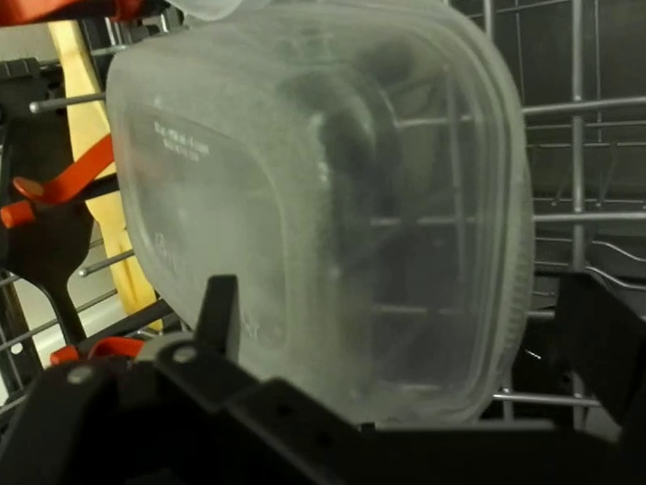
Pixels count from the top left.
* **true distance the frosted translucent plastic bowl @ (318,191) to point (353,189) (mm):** 10
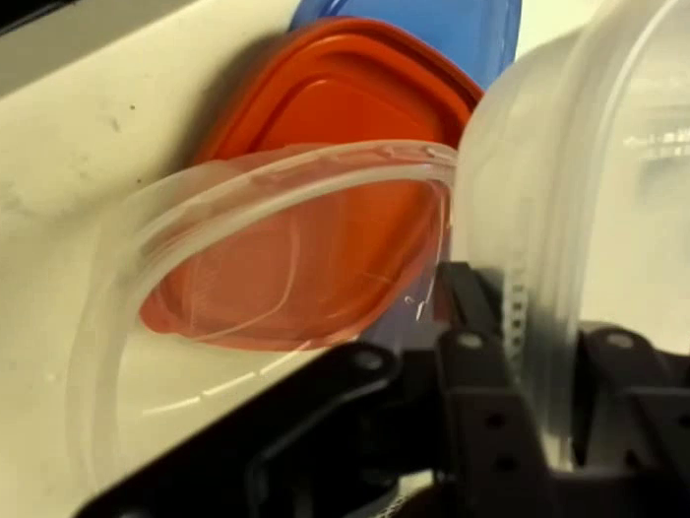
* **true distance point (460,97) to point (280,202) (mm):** 137
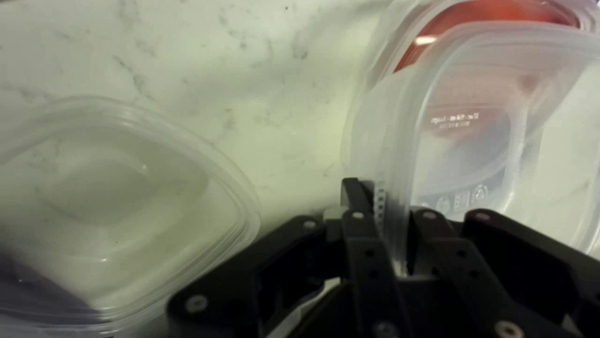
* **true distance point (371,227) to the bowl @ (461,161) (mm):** 121
